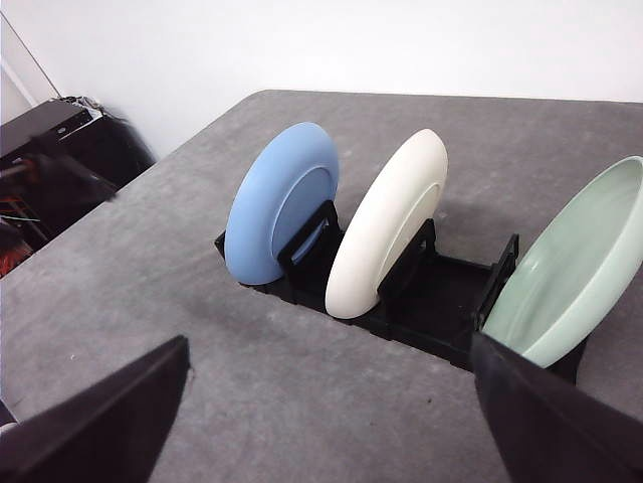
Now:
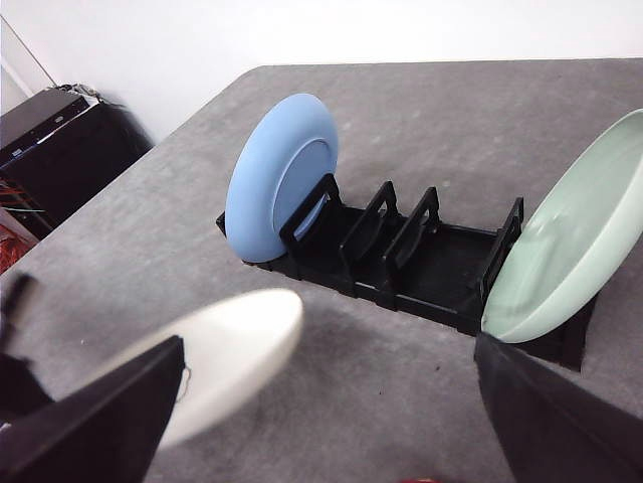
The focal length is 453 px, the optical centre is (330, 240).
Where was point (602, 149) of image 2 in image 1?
[596, 192]
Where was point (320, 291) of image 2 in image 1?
[315, 316]
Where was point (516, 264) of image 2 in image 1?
[510, 299]
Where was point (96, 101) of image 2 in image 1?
[100, 114]
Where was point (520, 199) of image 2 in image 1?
[516, 236]
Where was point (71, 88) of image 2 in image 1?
[76, 100]
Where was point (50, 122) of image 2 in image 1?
[53, 132]
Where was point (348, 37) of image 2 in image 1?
[352, 67]
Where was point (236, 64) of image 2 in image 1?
[241, 87]
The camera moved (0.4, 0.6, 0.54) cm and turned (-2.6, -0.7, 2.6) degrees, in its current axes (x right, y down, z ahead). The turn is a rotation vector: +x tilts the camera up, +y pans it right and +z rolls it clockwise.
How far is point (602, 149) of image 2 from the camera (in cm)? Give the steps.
Match in image 1: (596, 192)
Lens distortion: small
With the camera's turn undone = (596, 192) rotated by (2.6, 0.7, -2.6) degrees = (602, 158)
Disparity in y = 158 − 149 = 9 px, too small to triangulate
Depth by eye ≈ 37.5 cm
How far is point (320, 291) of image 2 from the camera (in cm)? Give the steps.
Match in image 1: (315, 316)
Lens distortion: small
With the camera's turn undone = (315, 316) rotated by (2.6, 0.7, -2.6) degrees = (324, 295)
Disparity in x = 324 − 320 = 4 px, too small to triangulate
Depth by eye ≈ 51.5 cm
